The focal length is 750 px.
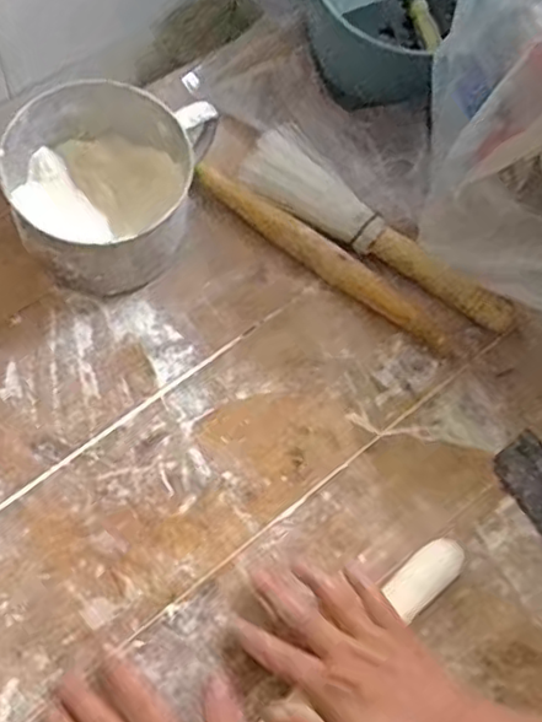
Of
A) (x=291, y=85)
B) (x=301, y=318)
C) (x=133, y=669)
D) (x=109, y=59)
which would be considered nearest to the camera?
(x=133, y=669)

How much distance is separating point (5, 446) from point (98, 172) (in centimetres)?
24.6

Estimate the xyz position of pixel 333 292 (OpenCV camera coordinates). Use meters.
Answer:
(0.049, -0.055, 0.628)

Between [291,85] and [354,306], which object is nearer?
[354,306]

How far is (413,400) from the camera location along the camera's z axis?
0.607m

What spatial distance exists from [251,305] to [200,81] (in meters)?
0.225

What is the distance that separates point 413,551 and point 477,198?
0.829 feet

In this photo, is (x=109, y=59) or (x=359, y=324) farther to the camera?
(x=109, y=59)

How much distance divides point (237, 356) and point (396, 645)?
247 millimetres

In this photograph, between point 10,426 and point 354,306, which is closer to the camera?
point 10,426

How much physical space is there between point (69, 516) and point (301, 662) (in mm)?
194

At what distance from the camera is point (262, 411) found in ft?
1.918

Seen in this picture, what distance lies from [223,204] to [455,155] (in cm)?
20.9

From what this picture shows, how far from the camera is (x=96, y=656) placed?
49.1cm

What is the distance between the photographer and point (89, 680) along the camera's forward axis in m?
0.481

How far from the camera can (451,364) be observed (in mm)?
619

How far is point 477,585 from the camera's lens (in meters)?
0.554

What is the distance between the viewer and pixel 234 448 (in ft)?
1.867

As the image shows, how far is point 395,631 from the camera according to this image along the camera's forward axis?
490 mm

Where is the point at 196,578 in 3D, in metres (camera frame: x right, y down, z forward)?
(-0.055, 0.158, 0.526)

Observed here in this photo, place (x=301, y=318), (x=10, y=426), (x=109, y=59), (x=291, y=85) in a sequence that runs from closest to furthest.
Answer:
(x=10, y=426) < (x=301, y=318) < (x=291, y=85) < (x=109, y=59)

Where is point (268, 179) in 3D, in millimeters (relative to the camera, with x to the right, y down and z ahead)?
(-5, -150, 634)

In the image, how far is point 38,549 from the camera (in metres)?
0.520
